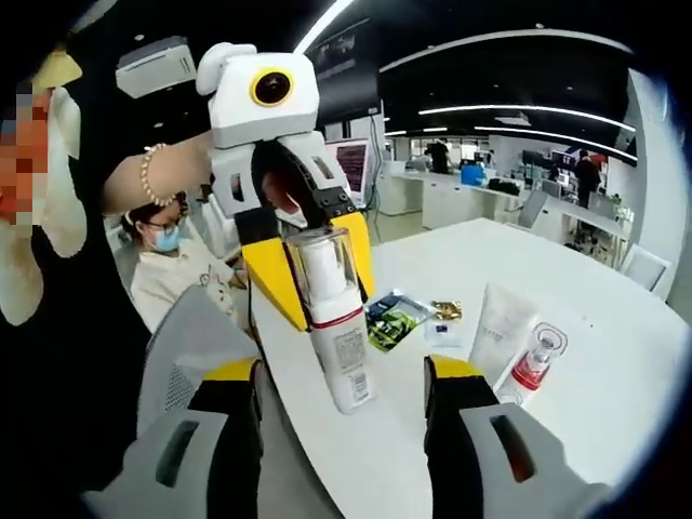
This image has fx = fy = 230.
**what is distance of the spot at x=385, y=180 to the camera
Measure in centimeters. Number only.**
366.3

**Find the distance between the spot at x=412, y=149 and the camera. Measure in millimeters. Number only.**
4883

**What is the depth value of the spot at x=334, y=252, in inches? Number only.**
4.1

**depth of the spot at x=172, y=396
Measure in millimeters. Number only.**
160

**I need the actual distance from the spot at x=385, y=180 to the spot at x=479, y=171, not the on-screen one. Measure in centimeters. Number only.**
170.5

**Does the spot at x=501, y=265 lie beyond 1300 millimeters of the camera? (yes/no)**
no

